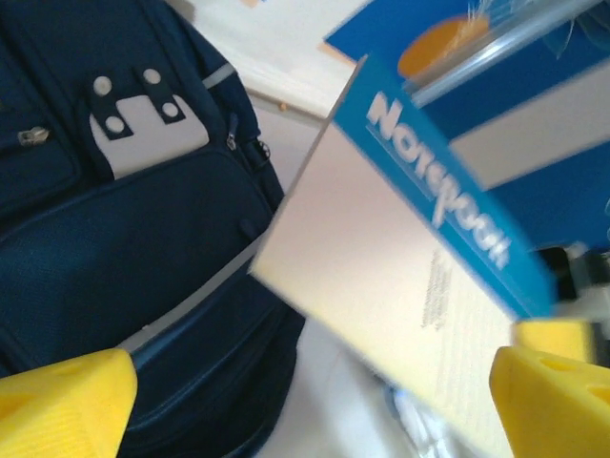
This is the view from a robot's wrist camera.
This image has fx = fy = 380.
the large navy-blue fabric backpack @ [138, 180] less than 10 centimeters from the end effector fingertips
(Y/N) N
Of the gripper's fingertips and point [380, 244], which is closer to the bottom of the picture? the gripper's fingertips
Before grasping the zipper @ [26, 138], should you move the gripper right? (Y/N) N
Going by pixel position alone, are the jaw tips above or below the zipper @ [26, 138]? below
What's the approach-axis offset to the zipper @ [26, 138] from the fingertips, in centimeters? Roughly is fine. 18 centimeters
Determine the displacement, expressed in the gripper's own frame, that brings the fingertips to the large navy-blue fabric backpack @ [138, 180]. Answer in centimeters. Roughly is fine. left 14 centimeters, down 3 centimeters, forward 21 centimeters
